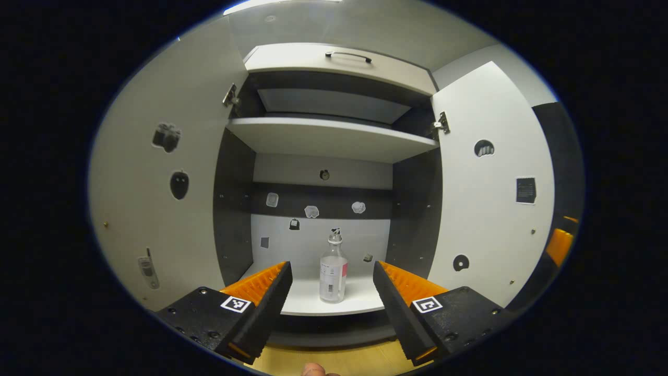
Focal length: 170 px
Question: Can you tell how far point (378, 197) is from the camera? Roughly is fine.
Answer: 22 inches

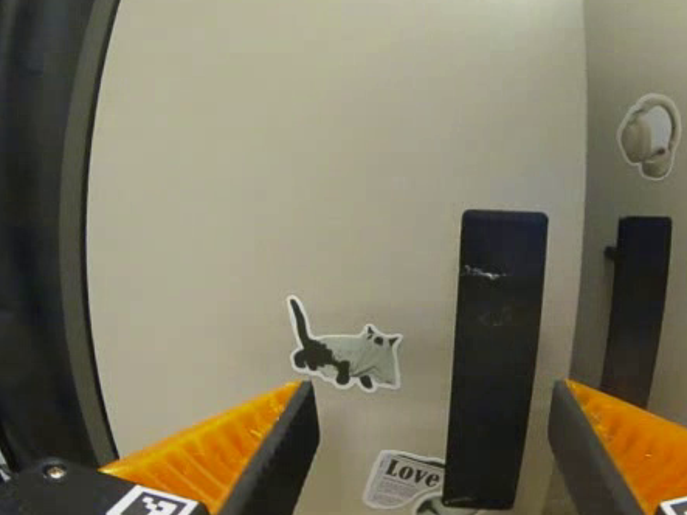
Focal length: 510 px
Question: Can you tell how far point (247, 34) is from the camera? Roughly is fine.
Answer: 8 inches

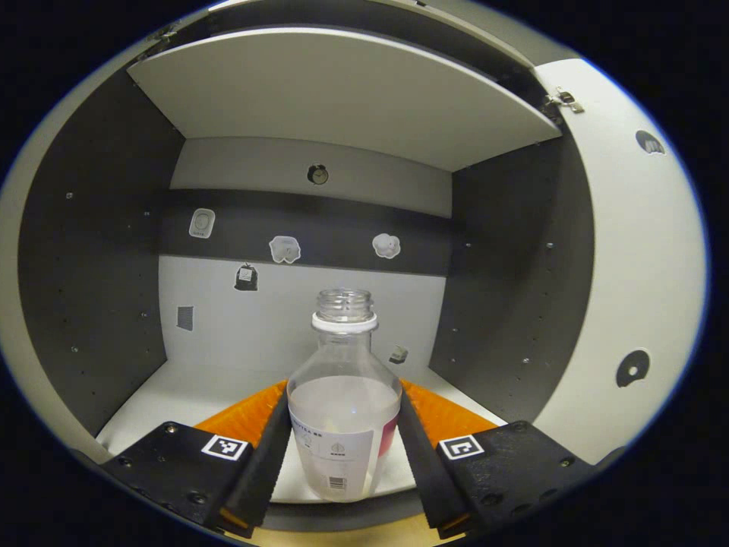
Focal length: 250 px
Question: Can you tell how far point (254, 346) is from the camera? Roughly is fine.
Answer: 13 inches

